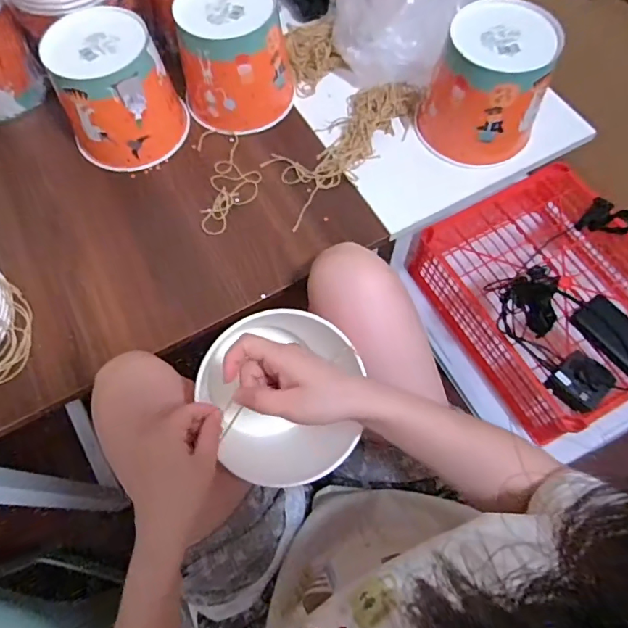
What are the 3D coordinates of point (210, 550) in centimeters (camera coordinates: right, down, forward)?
(-10.5, 23.9, 47.1)

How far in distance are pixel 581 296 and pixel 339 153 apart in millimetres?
561

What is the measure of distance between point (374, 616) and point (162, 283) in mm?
431

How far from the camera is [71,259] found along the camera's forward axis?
0.606m

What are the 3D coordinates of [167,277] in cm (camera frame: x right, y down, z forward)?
(-18.5, -4.6, 59.5)

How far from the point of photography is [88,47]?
0.588 m

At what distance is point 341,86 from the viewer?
0.736 meters

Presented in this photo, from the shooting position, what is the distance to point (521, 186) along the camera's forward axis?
995 millimetres

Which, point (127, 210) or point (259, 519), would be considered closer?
point (259, 519)

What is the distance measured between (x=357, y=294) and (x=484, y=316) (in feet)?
1.678

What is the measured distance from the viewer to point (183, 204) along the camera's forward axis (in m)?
0.643

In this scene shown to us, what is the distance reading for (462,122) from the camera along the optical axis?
617mm

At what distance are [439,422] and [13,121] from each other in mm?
760

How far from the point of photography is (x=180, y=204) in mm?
643

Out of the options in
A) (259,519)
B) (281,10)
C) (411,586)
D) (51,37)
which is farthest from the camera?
(281,10)

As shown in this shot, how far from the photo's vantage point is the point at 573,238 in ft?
3.443

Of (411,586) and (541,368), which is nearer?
(411,586)

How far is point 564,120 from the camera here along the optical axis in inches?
27.31

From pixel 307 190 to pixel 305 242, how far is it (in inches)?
3.25

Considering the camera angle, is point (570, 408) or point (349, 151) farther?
point (570, 408)

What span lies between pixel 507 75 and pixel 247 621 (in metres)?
0.665

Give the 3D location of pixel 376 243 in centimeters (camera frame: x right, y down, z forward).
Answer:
(8.1, -9.2, 62.0)

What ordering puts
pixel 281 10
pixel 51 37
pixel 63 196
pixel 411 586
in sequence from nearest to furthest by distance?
pixel 411 586
pixel 51 37
pixel 63 196
pixel 281 10
